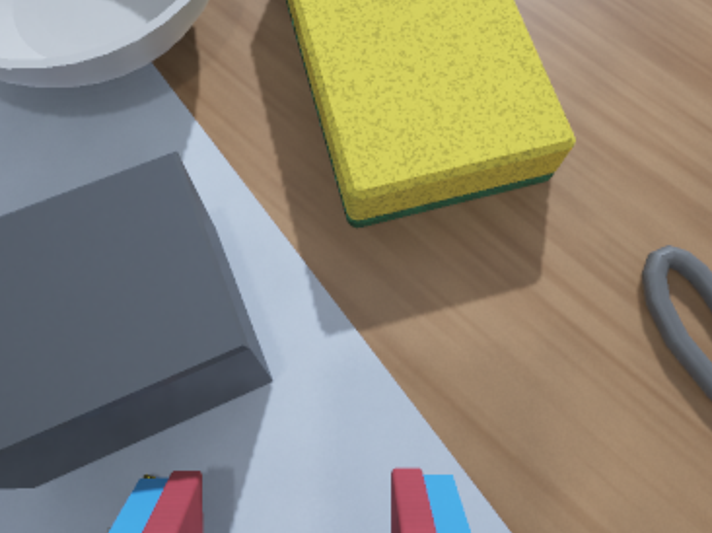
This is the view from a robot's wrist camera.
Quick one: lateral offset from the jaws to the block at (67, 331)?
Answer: 47mm left
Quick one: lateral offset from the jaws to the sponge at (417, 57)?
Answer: 32mm right
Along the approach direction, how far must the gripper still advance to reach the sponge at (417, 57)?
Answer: 62mm
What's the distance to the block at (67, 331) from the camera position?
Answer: 141mm
